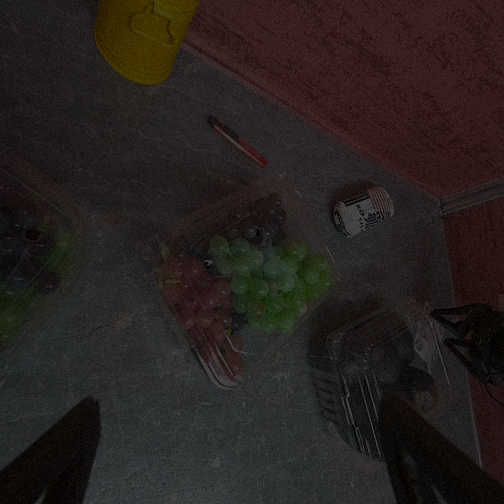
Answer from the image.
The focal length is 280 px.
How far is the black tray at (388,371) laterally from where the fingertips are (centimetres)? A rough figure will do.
Right 19 cm.
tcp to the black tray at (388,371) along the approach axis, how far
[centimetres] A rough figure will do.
19 cm.
